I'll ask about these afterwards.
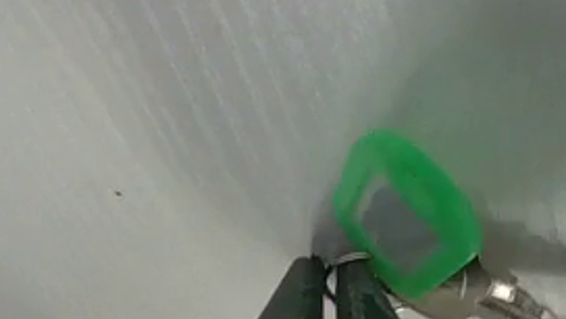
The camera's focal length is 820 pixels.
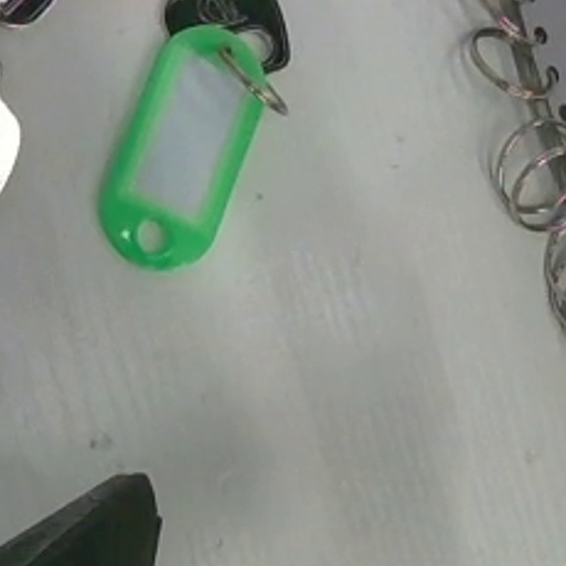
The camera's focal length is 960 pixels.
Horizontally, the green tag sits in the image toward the left.
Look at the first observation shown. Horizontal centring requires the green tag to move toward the left.
